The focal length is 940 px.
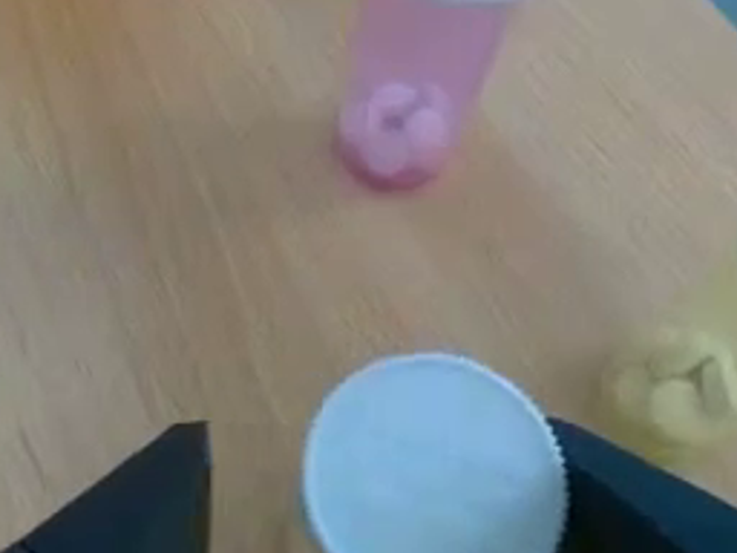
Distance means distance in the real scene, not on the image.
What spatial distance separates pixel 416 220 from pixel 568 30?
0.057 metres

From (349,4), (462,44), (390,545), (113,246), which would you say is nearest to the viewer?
(390,545)

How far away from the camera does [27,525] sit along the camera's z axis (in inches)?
5.55

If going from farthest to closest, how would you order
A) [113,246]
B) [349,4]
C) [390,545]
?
[349,4] → [113,246] → [390,545]

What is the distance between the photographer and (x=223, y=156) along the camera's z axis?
0.173m

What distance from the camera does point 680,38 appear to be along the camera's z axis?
0.658 ft

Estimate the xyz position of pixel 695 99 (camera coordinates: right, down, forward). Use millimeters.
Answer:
(65, -36, 195)

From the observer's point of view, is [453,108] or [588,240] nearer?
[453,108]

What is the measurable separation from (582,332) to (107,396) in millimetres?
83

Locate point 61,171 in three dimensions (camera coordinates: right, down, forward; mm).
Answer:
(-56, -19, 167)

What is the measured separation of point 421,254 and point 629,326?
1.54 inches

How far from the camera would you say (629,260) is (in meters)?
0.177

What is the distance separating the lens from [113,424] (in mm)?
150

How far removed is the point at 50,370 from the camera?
5.97 inches

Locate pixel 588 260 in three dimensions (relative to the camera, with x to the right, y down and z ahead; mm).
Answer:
(40, -3, 175)

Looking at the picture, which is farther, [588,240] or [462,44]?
[588,240]

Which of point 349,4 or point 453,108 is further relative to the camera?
point 349,4

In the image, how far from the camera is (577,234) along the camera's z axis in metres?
0.177

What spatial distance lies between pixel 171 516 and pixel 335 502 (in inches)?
0.64

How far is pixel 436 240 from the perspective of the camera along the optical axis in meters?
0.172

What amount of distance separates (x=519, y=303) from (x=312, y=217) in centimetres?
4.0

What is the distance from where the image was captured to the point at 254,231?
0.167m

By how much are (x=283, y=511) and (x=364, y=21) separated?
0.078 meters
